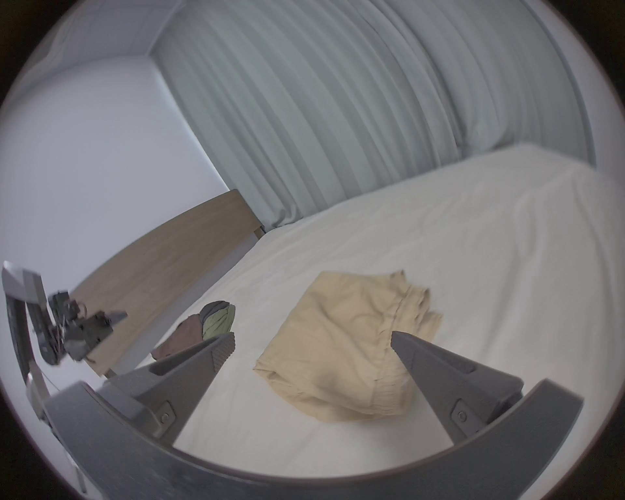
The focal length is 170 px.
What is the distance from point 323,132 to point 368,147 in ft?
0.94

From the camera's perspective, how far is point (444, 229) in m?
0.34

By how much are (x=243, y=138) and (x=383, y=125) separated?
0.95m

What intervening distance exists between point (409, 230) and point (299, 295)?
343 millimetres

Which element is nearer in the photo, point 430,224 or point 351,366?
point 351,366

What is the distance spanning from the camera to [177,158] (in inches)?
38.57

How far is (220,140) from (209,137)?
4.54 inches

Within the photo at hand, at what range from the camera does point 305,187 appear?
1165 mm

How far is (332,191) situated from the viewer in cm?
108.7

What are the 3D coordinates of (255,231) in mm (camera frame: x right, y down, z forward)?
(-476, -162, 1385)

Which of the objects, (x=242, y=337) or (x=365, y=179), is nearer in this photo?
(x=242, y=337)

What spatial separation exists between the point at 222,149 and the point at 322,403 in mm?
1524

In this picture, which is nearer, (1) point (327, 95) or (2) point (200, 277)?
(1) point (327, 95)

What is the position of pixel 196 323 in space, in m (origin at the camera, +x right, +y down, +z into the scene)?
(-0.394, 0.245, 0.481)

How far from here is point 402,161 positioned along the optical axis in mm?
836

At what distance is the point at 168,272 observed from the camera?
0.77m

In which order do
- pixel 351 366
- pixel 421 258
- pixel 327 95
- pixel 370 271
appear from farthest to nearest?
pixel 327 95, pixel 370 271, pixel 421 258, pixel 351 366

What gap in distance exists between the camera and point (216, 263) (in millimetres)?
1040

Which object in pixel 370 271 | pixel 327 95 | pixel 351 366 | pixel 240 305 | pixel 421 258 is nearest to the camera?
pixel 351 366

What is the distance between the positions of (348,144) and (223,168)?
0.97 metres

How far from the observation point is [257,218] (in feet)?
4.56

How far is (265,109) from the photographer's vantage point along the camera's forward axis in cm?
88.8

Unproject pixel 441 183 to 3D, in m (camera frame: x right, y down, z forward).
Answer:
(0.528, -0.274, 0.554)
